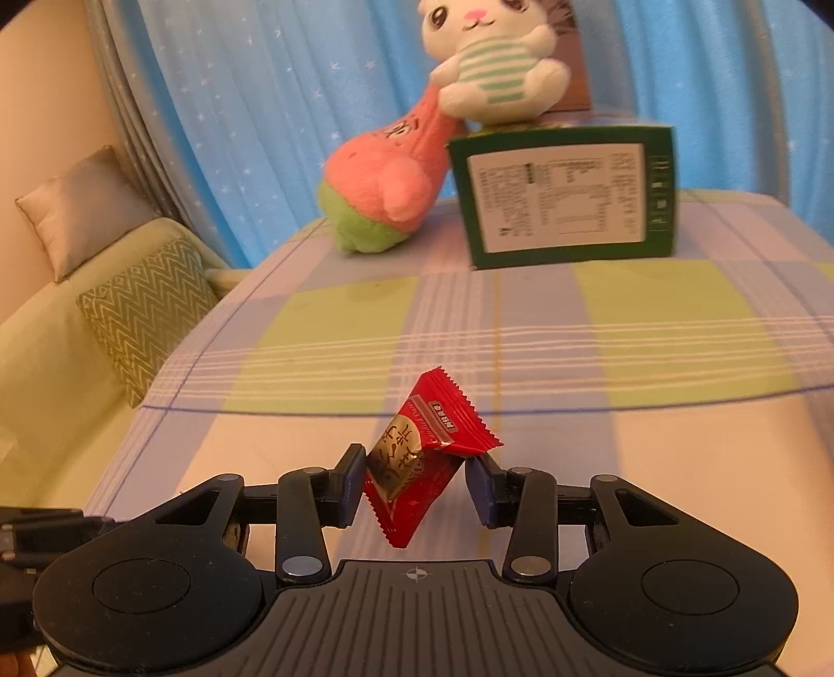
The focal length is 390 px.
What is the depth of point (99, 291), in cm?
82.7
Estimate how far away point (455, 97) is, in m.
0.276
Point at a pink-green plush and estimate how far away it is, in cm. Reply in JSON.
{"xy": [383, 177], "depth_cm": 37.5}
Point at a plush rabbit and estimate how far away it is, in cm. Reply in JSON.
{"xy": [496, 74], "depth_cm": 26.4}
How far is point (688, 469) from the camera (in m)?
0.165
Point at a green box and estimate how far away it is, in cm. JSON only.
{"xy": [563, 186], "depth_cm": 29.3}
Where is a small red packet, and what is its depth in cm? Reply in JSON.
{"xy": [436, 428], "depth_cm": 13.1}
